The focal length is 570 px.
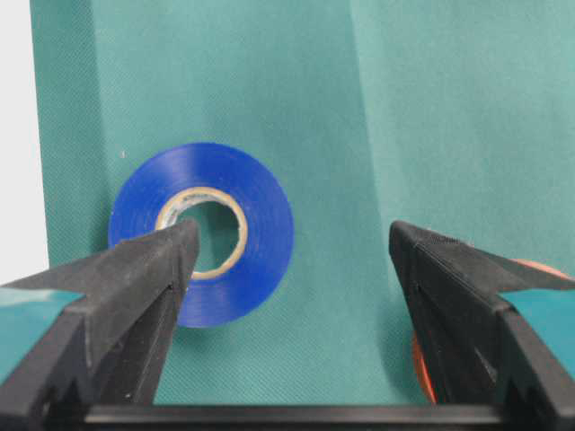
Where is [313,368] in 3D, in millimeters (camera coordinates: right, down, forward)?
(15, 66, 239)

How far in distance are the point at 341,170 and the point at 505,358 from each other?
0.162 metres

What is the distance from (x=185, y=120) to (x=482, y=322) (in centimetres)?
18.1

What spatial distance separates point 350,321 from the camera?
0.793 feet

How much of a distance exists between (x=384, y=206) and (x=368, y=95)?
0.165ft

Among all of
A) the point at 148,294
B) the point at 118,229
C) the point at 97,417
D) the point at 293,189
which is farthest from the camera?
the point at 293,189

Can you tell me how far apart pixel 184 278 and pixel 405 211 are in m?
0.125

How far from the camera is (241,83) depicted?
0.258 meters

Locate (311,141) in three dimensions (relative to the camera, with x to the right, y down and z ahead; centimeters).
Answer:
(1.5, -3.1, 25.4)

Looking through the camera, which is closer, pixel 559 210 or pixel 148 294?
pixel 148 294

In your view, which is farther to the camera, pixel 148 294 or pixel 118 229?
pixel 118 229

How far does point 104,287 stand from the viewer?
105 mm

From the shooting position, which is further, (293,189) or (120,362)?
(293,189)

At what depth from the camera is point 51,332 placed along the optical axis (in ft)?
0.297

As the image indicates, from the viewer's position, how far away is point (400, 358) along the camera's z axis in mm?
239

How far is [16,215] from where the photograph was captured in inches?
8.10

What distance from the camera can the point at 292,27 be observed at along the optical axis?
0.261 meters

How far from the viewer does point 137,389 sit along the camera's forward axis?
124mm

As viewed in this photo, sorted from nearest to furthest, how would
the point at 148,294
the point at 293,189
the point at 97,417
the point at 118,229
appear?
the point at 97,417 < the point at 148,294 < the point at 118,229 < the point at 293,189

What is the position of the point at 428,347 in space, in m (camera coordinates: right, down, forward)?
(0.035, 0.032, 0.135)

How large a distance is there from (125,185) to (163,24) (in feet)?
0.266

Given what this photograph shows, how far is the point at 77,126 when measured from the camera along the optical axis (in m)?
0.255
